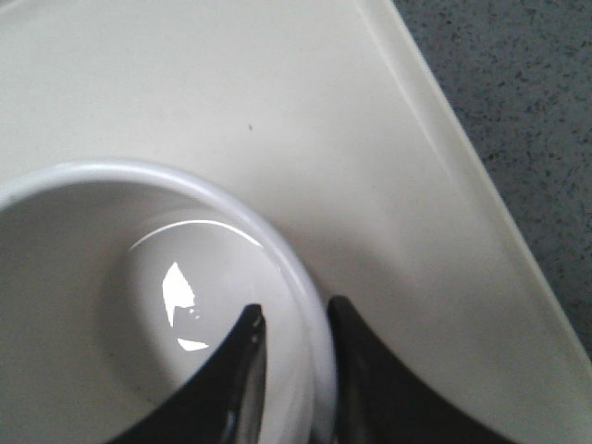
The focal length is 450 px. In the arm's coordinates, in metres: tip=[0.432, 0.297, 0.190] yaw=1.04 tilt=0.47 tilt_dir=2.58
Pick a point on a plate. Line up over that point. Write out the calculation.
Plate: at (307, 106)
Spot straight below the gripper: (304, 336)
Offset right in the image: about 0.004 m
Offset up in the image: about 0.080 m
Image right, in the arm's axes = (cos(yaw), sin(yaw)) = (cos(1.04), sin(1.04)) = (0.506, 0.862)
Image up, in the arm's axes = (-sin(yaw), cos(yaw)) = (-0.862, 0.506)
Move = offset right * image right + offset up * image up = 0.004 * (0.506, 0.862) + 0.080 * (-0.862, 0.506) = (-0.067, 0.044) m
New position = tip + move = (0.432, 0.297) + (-0.067, 0.044) = (0.365, 0.341) m
Length of the move = sqrt((-0.067)^2 + 0.044^2) = 0.080 m
Lined up to begin with (within 0.02 m)? 0.080 >= 0.02, so no
